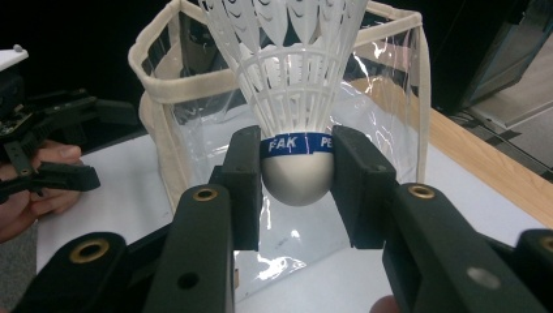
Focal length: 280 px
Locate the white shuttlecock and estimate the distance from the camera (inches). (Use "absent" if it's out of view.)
(296, 98), 4.1 inches
